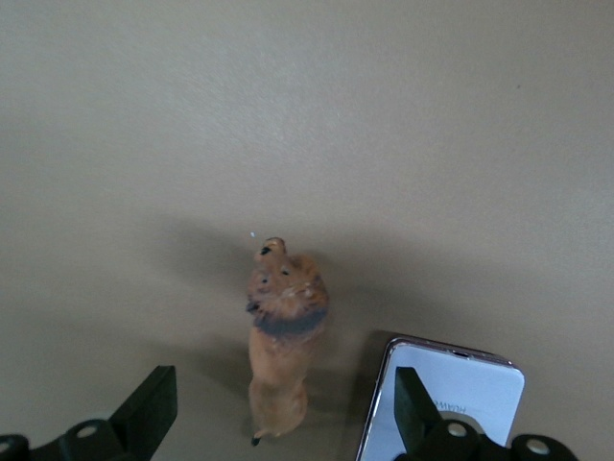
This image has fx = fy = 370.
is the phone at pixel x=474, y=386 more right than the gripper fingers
yes
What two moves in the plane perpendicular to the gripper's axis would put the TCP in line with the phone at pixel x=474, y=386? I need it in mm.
right 100; down 23
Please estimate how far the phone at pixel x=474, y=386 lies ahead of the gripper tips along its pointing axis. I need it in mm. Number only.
35
